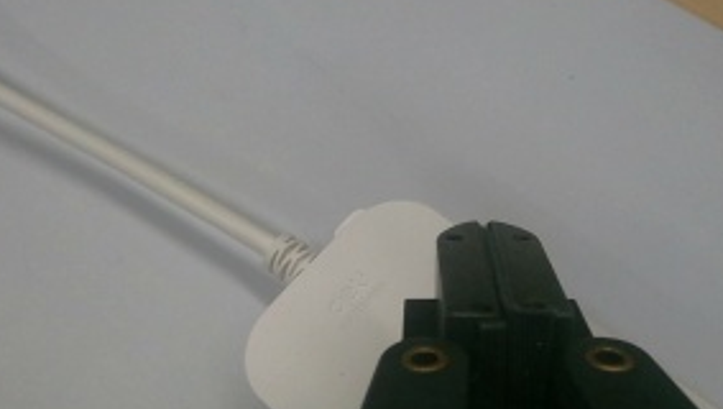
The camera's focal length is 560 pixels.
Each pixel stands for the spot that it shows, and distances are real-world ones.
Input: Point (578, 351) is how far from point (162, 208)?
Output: About 15.7 cm, straight-line.
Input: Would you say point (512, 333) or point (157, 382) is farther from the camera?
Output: Point (157, 382) is further.
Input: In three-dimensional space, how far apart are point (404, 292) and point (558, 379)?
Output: My estimate is 6.9 cm.
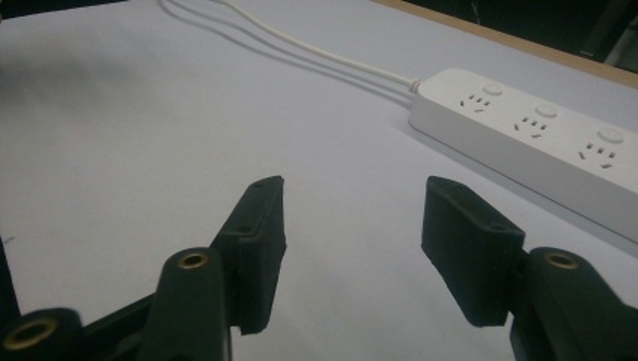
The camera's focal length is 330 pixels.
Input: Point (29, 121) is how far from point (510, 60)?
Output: About 47.1 cm, straight-line.
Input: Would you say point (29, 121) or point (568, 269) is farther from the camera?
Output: Point (29, 121) is further.
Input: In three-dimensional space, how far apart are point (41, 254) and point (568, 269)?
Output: My estimate is 23.9 cm.
